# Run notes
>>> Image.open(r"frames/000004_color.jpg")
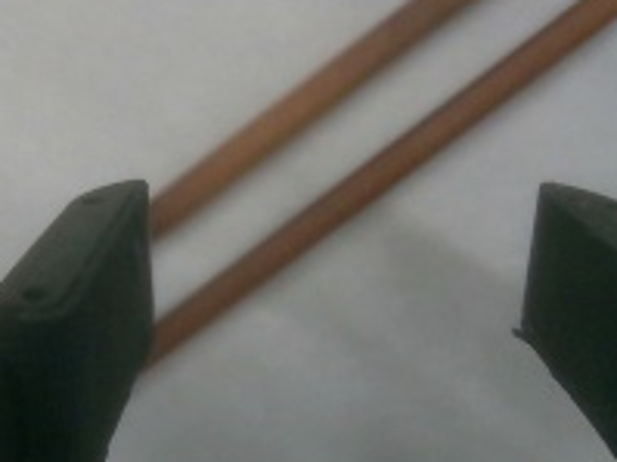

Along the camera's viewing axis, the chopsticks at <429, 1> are 134 millimetres out.
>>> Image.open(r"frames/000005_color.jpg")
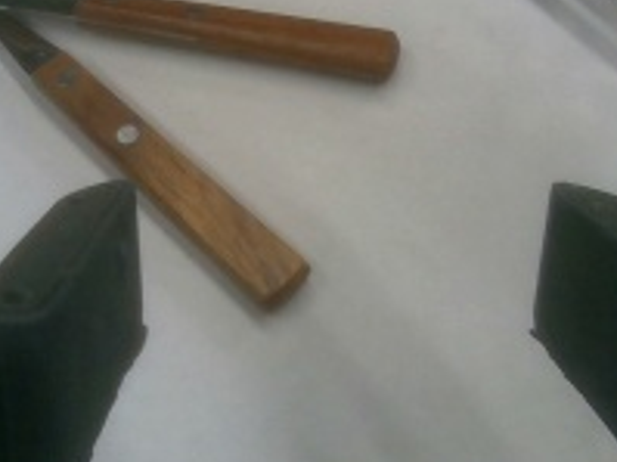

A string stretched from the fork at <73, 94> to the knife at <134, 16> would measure 32 millimetres.
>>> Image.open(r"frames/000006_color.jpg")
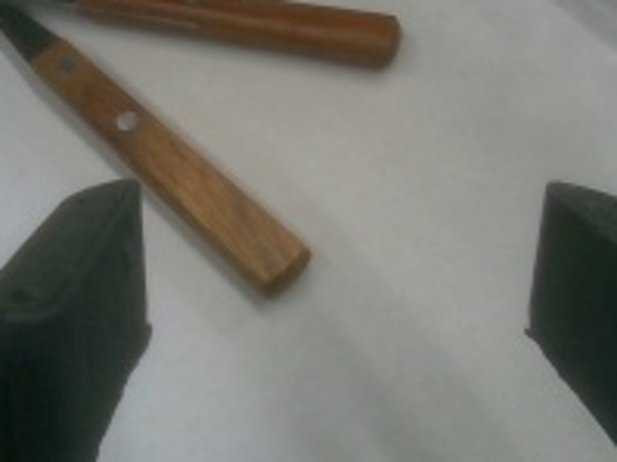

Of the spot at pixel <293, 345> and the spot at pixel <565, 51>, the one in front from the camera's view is the spot at pixel <293, 345>.
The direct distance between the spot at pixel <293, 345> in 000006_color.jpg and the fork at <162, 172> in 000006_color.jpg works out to 55 millimetres.
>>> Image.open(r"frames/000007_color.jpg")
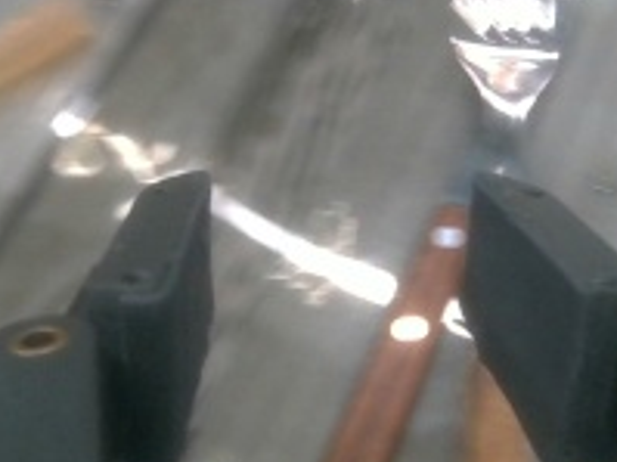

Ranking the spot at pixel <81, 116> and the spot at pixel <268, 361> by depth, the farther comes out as the spot at pixel <81, 116>.
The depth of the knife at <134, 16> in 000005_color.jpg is 196 millimetres.
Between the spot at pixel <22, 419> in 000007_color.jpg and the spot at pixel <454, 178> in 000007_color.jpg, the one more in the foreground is the spot at pixel <22, 419> in 000007_color.jpg.
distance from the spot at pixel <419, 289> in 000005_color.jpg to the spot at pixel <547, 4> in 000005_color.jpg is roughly 106 millimetres
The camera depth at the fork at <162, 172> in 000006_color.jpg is 172 millimetres.
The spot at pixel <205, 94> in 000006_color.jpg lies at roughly 194 millimetres from the camera.
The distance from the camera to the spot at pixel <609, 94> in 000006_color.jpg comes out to 193 millimetres.
